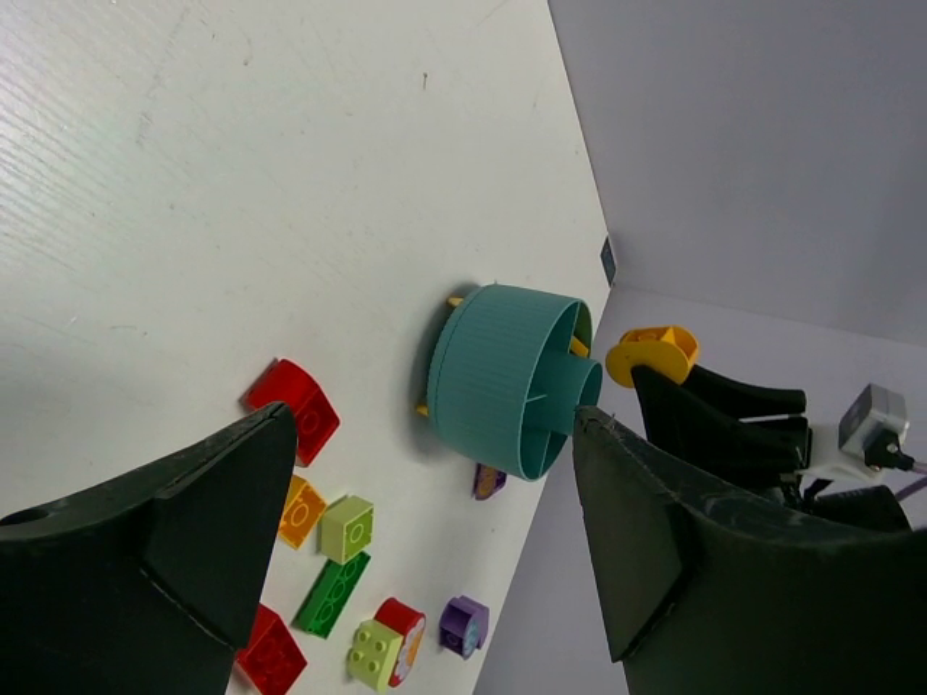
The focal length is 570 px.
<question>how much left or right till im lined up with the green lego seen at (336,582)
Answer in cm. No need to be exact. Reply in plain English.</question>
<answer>Compared with the fingertips, the green lego seen at (336,582) sits off to the side by 8 cm left.</answer>
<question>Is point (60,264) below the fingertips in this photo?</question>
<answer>No.</answer>
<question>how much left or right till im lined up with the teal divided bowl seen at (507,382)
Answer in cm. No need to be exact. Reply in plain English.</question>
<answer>Compared with the fingertips, the teal divided bowl seen at (507,382) sits off to the side by 4 cm right.</answer>
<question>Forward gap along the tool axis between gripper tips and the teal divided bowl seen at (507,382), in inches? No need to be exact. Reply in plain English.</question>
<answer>The forward distance from the fingertips along the gripper's pointing direction to the teal divided bowl seen at (507,382) is 6 in.</answer>
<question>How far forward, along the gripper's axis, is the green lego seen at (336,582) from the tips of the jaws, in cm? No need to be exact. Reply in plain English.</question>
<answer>The along-axis distance from the fingertips to the green lego seen at (336,582) works out to 4 cm.</answer>
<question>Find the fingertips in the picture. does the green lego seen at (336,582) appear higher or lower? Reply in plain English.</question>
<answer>In the picture, the green lego seen at (336,582) appears lower than the fingertips.</answer>
